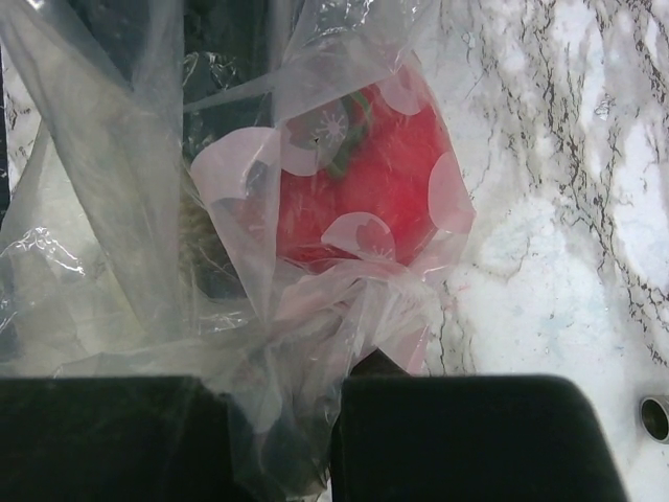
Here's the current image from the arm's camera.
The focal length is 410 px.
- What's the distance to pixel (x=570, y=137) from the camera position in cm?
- 18.5 centimeters
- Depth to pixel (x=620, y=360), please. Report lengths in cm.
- 18.6 centimeters
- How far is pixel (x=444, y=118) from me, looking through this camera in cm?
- 18.6 centimeters
